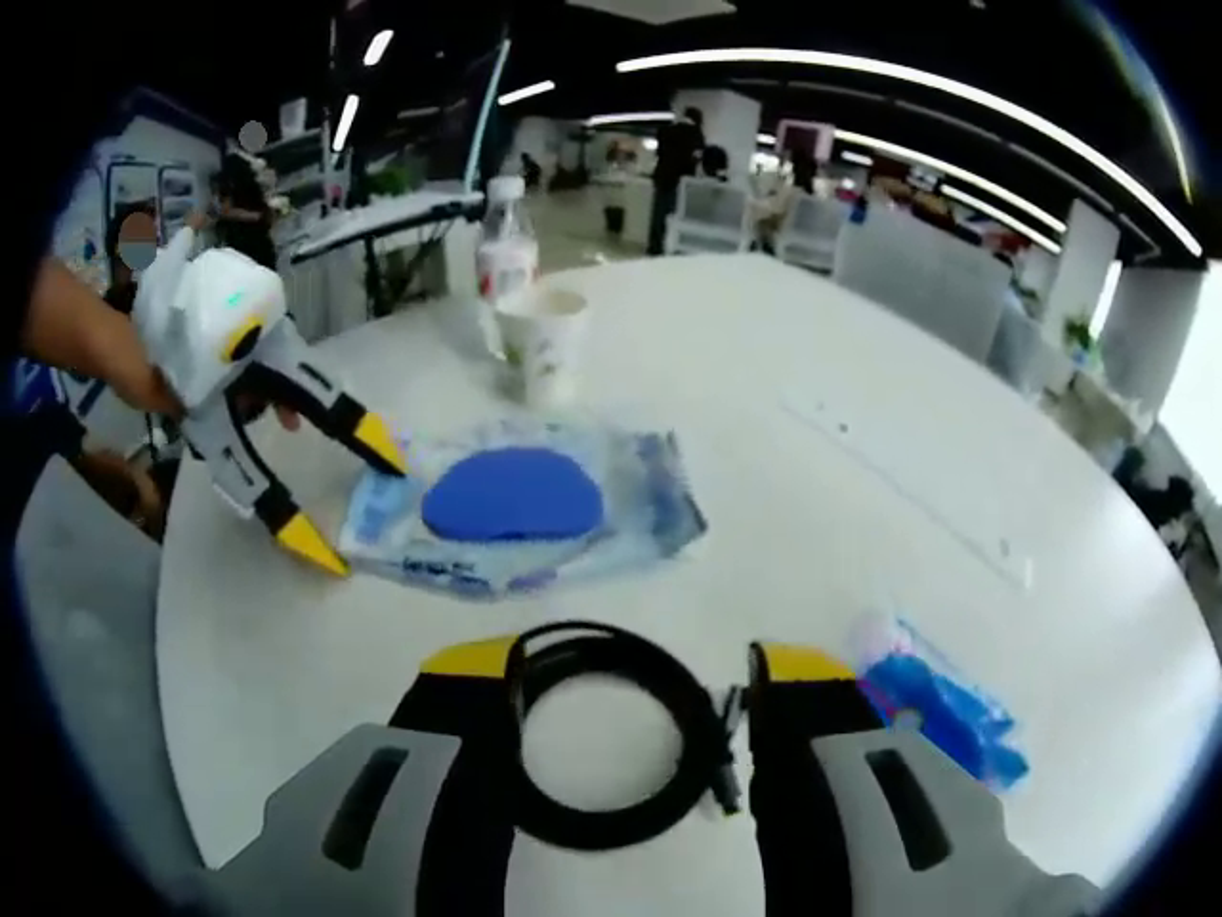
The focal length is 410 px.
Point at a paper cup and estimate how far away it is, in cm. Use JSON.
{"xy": [545, 319], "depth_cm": 26.8}
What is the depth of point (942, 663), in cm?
16.9
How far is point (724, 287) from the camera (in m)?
0.613
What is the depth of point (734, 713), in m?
0.150
